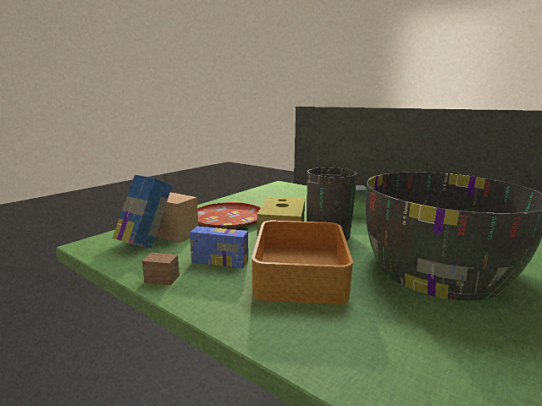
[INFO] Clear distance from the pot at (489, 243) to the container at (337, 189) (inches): 1.7 inches
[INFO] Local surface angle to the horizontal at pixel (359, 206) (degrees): 90 deg
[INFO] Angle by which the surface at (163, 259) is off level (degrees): 2 deg
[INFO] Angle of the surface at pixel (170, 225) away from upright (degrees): 0 deg
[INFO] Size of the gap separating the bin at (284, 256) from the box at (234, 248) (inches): 0.8 inches
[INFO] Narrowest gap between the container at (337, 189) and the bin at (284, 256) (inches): 1.4 inches
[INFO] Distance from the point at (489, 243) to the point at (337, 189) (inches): 10.6 inches
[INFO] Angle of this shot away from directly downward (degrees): 73 deg
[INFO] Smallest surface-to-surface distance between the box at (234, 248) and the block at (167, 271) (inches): 1.8 inches
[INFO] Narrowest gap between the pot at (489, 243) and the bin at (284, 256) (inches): 1.6 inches
